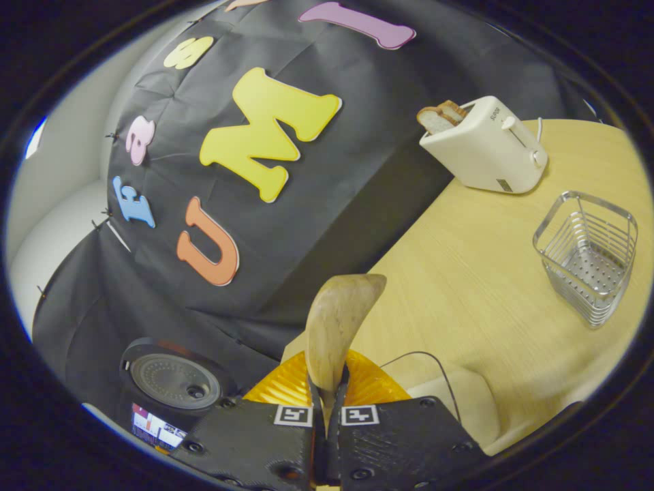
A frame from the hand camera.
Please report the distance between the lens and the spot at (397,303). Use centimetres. roughly 44.1 centimeters
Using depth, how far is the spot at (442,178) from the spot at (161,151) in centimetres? roughly 89.4 centimeters
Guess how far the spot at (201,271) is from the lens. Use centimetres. roughly 79.1 centimeters
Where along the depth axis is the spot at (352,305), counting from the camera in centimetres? roughly 9.4 centimeters
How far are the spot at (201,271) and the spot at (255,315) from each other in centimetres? roughly 30.1 centimeters
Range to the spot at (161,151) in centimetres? roughly 55.8 centimeters
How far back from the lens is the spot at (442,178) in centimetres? roughly 50.2 centimeters
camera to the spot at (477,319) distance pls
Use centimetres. roughly 24.6 centimeters
